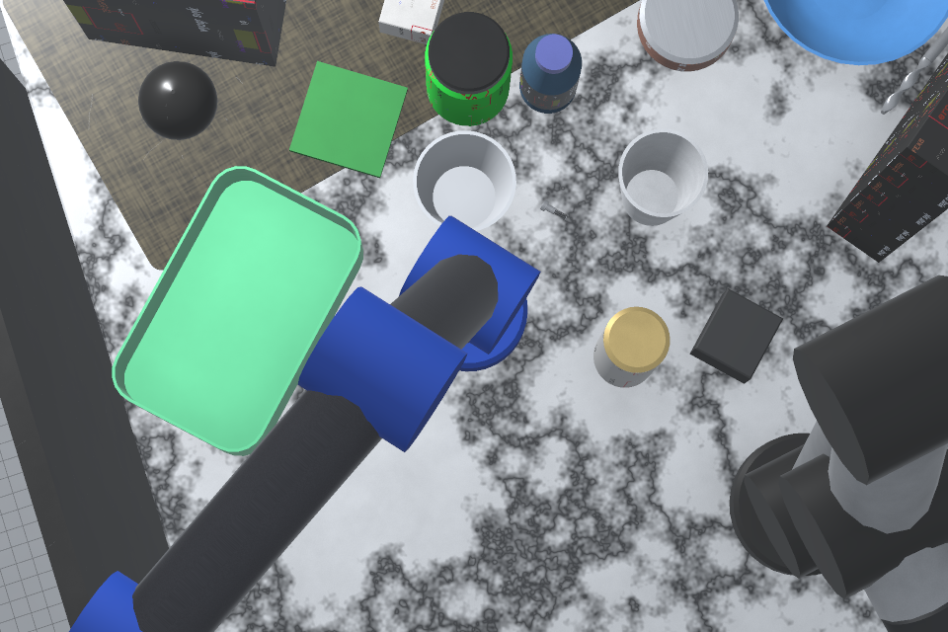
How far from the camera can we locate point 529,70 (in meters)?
1.812

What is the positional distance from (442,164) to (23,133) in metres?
0.526

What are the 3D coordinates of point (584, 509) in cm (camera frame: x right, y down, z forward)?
(9.3, 16.3, 185.7)

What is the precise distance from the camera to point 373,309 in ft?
4.622

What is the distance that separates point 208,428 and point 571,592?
1.102 ft

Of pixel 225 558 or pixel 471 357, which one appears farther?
pixel 471 357

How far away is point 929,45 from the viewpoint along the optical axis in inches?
75.22

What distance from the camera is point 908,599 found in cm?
143.2

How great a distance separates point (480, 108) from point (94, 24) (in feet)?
1.090

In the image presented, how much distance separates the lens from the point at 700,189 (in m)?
1.787

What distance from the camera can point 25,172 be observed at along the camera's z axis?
82.72 inches

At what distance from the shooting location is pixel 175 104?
182.9 cm

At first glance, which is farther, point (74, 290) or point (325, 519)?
point (74, 290)

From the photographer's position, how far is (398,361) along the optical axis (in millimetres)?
1393

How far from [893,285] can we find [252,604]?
24.00 inches

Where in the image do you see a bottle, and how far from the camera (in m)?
(550,73), 1.796 m

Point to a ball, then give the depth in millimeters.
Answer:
[178,100], 1829 millimeters

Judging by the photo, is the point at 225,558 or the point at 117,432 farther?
the point at 117,432

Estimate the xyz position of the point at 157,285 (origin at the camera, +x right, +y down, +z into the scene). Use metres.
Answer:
(-0.262, -0.025, 1.820)
